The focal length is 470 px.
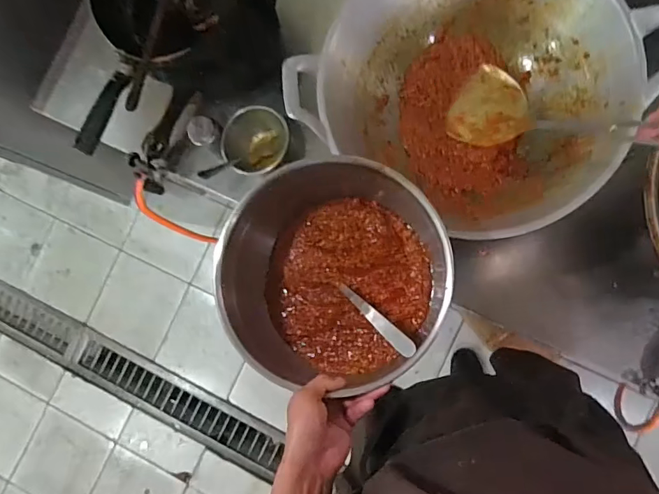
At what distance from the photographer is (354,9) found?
0.707 m

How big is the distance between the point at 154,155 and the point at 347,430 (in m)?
0.729

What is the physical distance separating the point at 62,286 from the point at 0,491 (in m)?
0.782

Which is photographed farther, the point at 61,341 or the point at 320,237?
the point at 61,341

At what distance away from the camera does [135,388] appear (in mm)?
1753

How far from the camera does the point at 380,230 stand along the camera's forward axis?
58.5cm

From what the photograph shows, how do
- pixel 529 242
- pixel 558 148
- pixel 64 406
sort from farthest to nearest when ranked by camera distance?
pixel 64 406, pixel 529 242, pixel 558 148

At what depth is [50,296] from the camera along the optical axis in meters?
1.843

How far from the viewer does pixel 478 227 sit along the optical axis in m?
0.664

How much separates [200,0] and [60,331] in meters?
1.430

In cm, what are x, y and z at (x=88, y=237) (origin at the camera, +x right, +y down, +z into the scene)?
(-84.8, -1.9, 182.6)

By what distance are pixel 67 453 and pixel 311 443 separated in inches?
67.02

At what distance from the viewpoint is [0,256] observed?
6.118ft

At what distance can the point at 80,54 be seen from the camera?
1102 millimetres

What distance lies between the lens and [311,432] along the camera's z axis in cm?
44.5

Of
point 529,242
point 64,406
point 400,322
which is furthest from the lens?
point 64,406

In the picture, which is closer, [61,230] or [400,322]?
[400,322]

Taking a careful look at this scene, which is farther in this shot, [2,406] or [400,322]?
[2,406]

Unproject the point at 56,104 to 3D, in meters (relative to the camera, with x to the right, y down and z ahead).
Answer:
(-0.552, -0.286, 1.090)

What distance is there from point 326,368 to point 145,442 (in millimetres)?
1409

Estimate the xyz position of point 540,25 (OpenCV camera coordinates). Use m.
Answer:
(0.323, -0.332, 0.714)

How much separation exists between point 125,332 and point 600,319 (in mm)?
1575

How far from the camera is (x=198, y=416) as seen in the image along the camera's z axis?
1.648 metres
